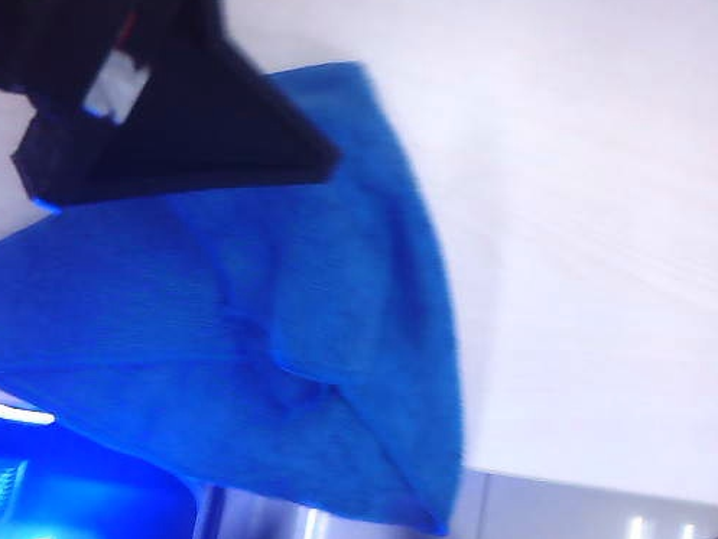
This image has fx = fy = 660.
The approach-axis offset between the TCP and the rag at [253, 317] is 6 inches.
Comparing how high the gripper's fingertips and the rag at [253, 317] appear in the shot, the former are lower.
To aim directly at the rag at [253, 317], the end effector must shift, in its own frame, down.
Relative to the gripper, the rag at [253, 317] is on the left.
